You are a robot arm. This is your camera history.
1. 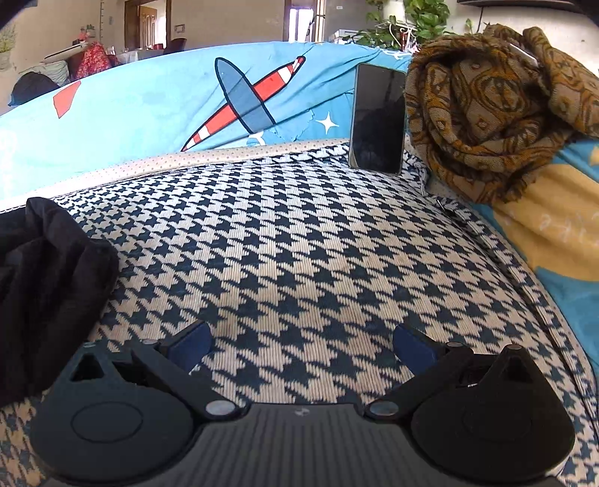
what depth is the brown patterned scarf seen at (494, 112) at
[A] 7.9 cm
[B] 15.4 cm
B
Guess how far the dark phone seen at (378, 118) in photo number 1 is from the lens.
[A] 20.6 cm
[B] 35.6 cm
B
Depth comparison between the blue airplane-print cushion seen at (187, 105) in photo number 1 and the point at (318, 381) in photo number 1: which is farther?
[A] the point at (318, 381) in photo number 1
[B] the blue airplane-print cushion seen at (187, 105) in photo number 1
B
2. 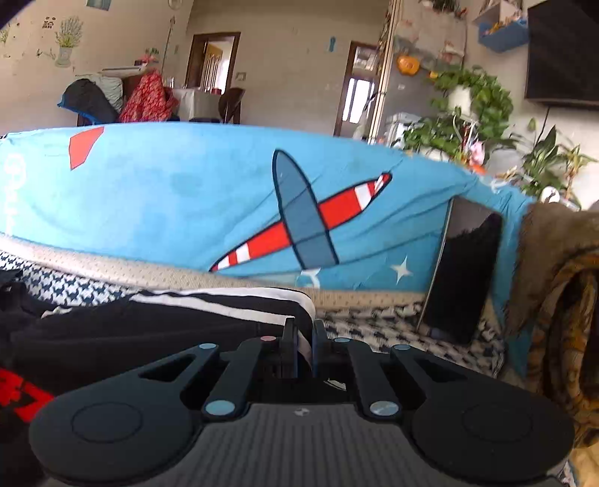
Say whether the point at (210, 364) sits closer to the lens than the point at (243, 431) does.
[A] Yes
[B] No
B
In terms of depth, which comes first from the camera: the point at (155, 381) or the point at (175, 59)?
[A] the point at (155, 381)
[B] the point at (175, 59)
A
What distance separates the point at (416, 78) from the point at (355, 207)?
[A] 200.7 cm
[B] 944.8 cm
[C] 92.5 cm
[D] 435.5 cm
A
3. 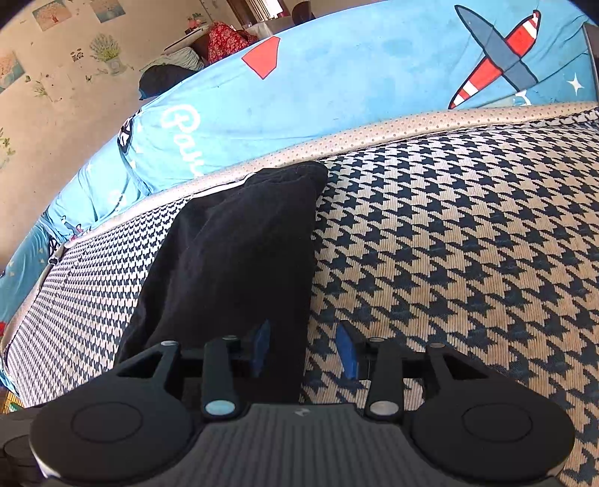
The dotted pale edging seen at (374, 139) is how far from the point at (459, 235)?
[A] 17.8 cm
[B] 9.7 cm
A
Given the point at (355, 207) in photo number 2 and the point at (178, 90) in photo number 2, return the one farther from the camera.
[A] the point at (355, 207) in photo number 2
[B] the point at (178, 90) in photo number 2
B
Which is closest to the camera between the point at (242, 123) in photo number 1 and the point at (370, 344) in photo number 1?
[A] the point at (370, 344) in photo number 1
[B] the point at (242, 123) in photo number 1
A
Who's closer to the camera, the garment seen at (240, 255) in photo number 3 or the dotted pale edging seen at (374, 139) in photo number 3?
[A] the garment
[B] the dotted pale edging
A
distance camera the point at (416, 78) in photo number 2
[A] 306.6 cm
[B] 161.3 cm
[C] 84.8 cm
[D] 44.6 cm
B
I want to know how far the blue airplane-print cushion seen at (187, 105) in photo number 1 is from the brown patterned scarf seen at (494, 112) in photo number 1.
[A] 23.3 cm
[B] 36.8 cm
B
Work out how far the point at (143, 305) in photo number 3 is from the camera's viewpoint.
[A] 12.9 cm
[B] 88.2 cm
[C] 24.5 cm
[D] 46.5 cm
C
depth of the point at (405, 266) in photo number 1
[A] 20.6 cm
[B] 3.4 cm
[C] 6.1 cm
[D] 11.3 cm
A
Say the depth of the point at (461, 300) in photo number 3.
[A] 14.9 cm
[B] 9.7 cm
A
